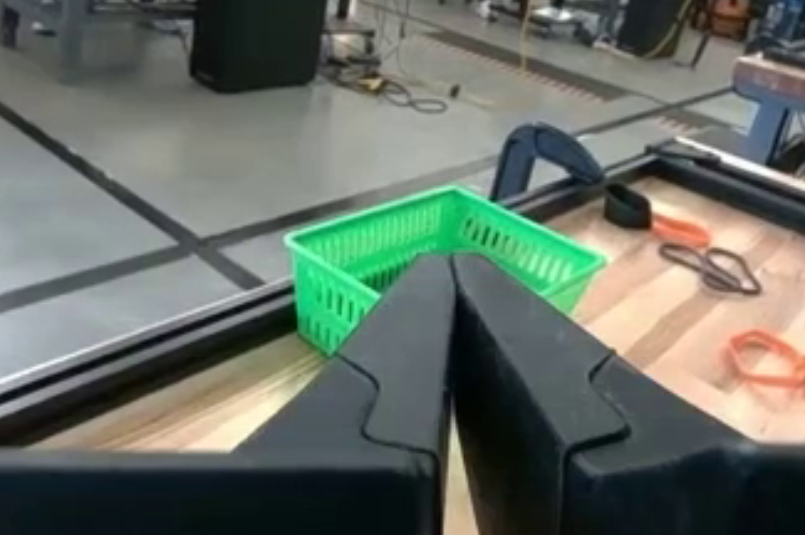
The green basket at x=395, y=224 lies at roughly 18.5 inches from the camera.
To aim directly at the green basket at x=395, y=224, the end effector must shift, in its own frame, down.
